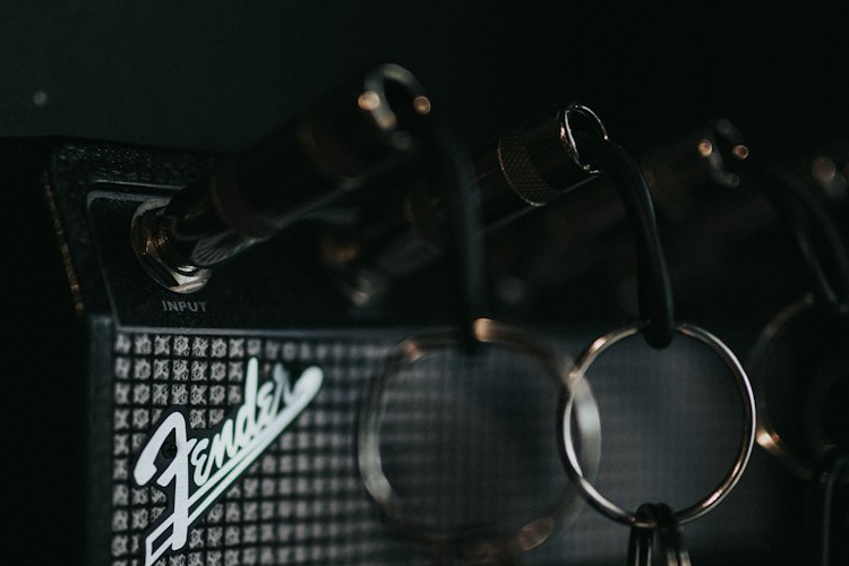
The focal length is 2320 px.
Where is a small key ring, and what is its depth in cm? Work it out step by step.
Pixel: (476, 534)
Edge pixels: (418, 545), (540, 341)
Apparent size = √((540 - 418)² + (545 - 341)²) = 238 px
True size ≈ 2.9 cm
Distance = focal length × true size / apparent size = 2320 × 2.9 / 238 = 28.3 cm
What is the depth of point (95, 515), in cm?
30.2
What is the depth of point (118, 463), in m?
0.306
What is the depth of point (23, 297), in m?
0.310
